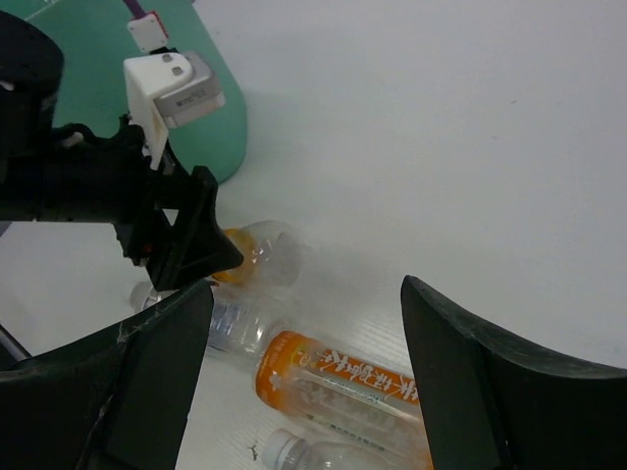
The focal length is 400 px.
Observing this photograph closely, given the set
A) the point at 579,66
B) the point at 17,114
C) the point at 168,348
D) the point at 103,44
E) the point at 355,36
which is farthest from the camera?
the point at 355,36

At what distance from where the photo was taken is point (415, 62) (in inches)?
20.20

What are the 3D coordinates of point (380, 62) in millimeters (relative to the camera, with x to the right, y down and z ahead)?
(90, -230, 534)

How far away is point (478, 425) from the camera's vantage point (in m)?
0.08

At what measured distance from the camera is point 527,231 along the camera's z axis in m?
0.36

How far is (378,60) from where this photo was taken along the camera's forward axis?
538mm

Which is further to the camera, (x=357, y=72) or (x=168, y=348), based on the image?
(x=357, y=72)

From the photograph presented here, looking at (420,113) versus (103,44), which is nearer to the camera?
(103,44)

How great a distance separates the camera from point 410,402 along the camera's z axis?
277 mm

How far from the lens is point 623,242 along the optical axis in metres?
0.33

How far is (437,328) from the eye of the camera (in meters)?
0.10

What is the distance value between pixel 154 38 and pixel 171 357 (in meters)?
0.22

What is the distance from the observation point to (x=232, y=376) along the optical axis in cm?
39.4

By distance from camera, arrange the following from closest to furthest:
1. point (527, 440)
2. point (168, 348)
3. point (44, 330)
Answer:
point (527, 440) → point (168, 348) → point (44, 330)

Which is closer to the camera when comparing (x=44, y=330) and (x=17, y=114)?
(x=17, y=114)

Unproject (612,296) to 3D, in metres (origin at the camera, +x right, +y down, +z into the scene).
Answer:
(0.239, 0.049, 0.315)

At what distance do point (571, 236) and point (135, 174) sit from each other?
1.173ft

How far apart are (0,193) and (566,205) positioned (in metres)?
0.43

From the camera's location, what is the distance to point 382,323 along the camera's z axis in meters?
0.37

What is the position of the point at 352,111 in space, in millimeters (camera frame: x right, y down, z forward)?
(49, -156, 508)

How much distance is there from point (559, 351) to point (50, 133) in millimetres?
380

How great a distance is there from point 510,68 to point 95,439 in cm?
52.0

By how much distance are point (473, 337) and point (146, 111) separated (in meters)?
0.23
